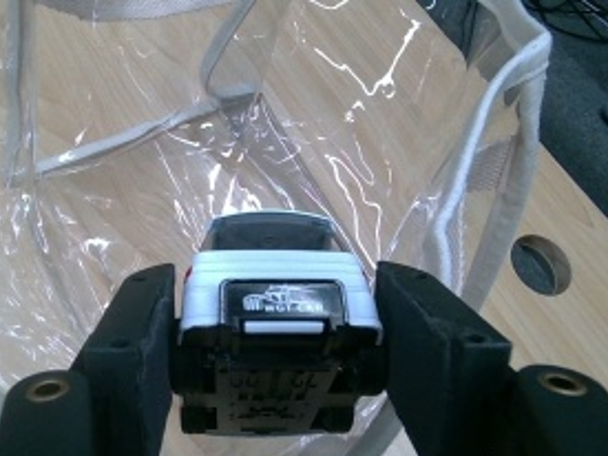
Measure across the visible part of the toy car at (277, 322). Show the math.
Physical size ≈ 3.7 cm
Endpoints: (181, 325), (377, 319)
Apparent size = sqrt((377 - 181)^2 + (325 - 319)^2) = 196 px
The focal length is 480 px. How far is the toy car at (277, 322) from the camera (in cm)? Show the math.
Distance from the camera = focal length * physical size / apparent size = 480 * 3.7 / 196 = 9.1 cm
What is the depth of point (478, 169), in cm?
18.4
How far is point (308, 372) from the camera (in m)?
0.091
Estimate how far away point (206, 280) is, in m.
0.097
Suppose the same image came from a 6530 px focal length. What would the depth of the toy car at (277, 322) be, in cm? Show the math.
Distance from the camera = focal length * physical size / apparent size = 6530 * 3.7 / 196 = 123.3 cm
